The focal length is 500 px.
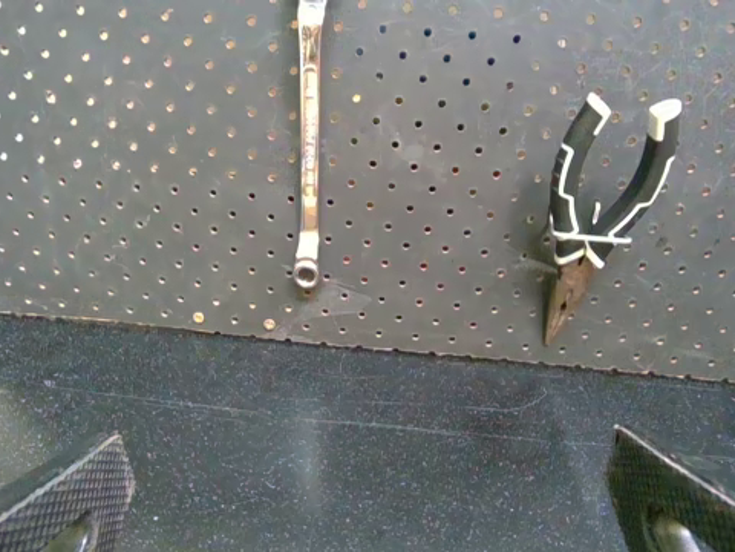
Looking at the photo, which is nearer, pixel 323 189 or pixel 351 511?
pixel 351 511

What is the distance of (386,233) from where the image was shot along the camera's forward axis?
1.084 feet

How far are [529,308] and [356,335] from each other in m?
0.12

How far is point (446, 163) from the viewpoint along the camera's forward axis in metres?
0.31

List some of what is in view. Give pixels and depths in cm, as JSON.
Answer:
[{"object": "wrench", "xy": [310, 138], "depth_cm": 30.4}, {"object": "pegboard", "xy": [107, 183], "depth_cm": 32.7}]

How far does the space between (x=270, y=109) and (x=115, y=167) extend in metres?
0.11

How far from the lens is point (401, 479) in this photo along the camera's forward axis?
26.8 cm

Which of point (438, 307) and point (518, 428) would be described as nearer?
point (518, 428)

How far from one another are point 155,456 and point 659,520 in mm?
259

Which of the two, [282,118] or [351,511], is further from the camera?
[282,118]

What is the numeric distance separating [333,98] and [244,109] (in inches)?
2.21

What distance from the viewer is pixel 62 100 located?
1.019 feet

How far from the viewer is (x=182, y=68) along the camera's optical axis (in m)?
0.30

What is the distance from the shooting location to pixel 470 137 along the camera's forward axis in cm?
30.6

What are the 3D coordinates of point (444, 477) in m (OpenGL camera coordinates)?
(0.042, -0.110, -0.271)

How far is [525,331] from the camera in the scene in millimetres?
350

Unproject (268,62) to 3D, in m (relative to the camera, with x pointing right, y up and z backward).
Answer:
(-0.059, 0.129, -0.297)

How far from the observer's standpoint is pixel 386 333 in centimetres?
35.6
